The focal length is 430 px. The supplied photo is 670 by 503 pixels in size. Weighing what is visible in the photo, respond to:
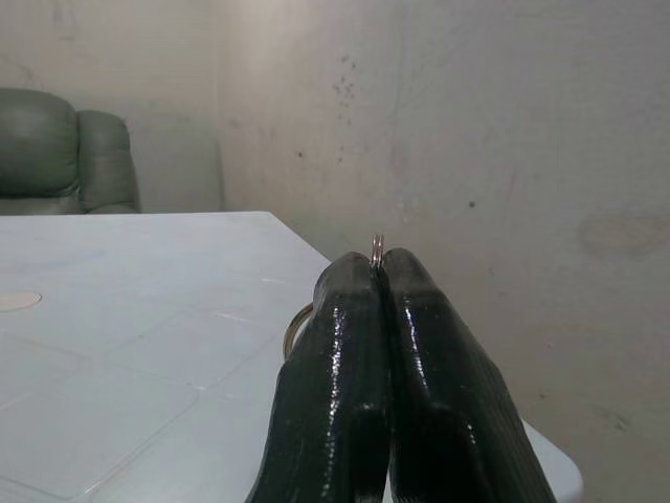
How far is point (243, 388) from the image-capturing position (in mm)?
336

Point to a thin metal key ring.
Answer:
(376,247)

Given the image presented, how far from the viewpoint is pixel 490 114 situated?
509 mm

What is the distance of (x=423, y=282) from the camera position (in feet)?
0.264

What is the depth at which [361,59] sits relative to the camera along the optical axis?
2.546 feet

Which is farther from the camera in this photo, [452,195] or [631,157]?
[452,195]

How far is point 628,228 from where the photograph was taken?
0.377m

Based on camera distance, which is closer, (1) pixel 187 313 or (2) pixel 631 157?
(2) pixel 631 157

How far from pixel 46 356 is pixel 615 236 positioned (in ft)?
1.682

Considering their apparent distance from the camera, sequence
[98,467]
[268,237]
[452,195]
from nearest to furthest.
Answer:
[98,467] → [452,195] → [268,237]

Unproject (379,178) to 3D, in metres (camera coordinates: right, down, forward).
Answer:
(0.081, -0.113, 0.749)

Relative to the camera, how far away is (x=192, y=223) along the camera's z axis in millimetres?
857

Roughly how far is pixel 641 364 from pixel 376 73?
575 mm

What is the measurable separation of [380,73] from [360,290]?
2.361ft

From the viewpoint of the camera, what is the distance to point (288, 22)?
1006 mm

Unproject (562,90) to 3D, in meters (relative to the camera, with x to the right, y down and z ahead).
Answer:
(0.229, -0.152, 0.425)

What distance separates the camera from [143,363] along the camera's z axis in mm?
364

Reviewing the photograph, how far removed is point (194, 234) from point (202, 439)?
1.907ft
